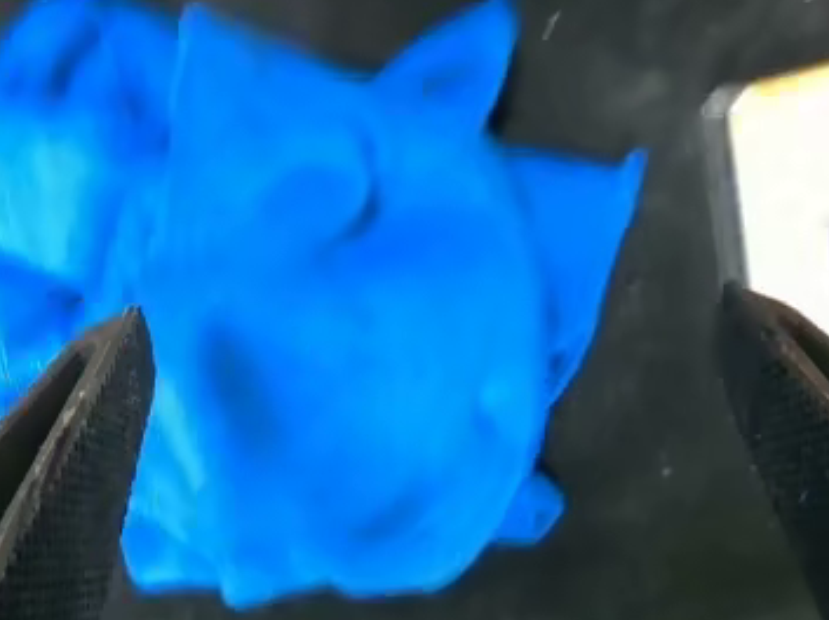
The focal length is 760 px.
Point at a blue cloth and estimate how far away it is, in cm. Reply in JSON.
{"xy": [355, 254], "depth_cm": 16.0}
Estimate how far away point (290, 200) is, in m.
0.152
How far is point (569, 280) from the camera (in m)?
0.214
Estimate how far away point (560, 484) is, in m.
0.243
